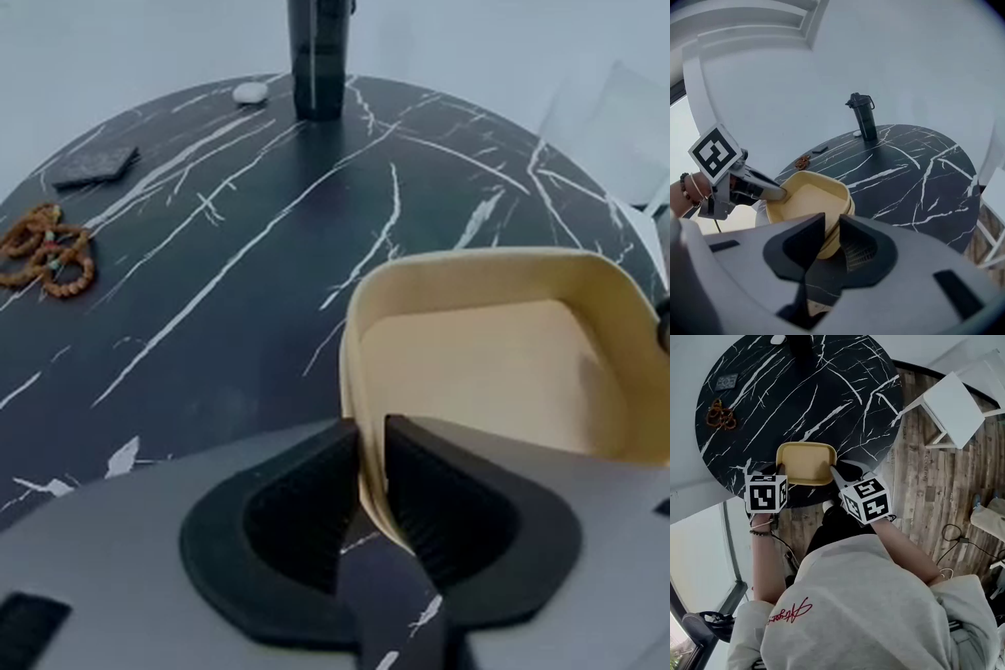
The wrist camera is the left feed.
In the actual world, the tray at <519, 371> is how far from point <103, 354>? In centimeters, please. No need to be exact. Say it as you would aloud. Twenty-five centimetres
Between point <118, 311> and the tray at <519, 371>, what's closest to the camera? The tray at <519, 371>
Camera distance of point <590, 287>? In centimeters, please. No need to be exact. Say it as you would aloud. Fourteen centimetres
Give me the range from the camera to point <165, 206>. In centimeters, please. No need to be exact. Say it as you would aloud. Twenty-six centimetres
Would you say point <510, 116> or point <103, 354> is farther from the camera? Point <510, 116>
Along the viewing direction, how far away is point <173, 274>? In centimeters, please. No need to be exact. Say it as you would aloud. Twenty-two centimetres
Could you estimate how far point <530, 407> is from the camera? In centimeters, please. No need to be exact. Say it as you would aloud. Fourteen centimetres
